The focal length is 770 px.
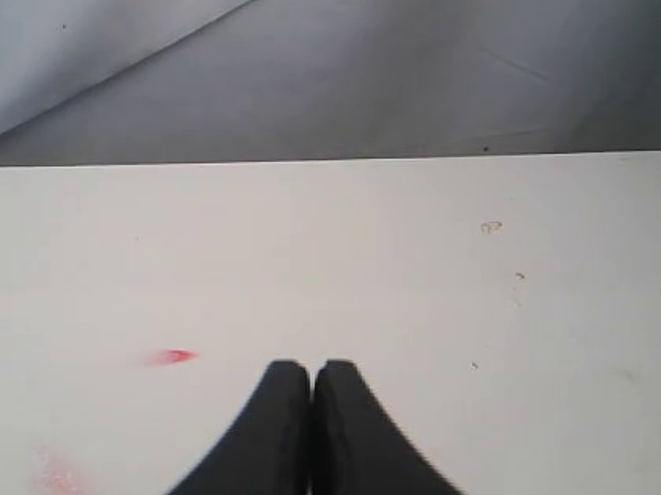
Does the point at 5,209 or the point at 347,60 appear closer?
the point at 5,209

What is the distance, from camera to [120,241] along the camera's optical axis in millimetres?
587

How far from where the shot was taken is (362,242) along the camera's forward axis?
56.0 cm

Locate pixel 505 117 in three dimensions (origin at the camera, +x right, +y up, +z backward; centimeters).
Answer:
(22.0, 16.4, -98.6)

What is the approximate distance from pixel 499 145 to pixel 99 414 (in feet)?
2.354

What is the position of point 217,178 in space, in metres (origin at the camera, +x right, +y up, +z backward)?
(-0.099, 0.061, -0.677)

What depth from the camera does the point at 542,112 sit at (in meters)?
0.979

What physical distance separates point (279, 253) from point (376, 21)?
482 mm

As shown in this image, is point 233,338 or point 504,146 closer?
point 233,338

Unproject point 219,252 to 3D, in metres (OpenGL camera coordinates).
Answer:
(-0.081, -0.003, -0.562)

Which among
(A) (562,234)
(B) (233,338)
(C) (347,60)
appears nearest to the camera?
(B) (233,338)

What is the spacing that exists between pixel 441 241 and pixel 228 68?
0.515m

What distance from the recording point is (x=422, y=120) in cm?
99.4

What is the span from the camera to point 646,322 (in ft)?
1.504

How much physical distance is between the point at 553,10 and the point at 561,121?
0.139 metres

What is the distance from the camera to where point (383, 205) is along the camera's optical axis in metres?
0.610

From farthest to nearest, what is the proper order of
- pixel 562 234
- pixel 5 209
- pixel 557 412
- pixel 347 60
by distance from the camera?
pixel 347 60 → pixel 5 209 → pixel 562 234 → pixel 557 412

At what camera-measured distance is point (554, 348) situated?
0.443m

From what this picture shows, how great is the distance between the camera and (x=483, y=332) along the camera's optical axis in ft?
1.506

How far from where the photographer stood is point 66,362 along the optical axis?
45.7 cm

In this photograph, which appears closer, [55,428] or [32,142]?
[55,428]

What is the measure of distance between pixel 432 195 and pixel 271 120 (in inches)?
17.15

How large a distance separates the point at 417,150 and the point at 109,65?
40.9 centimetres
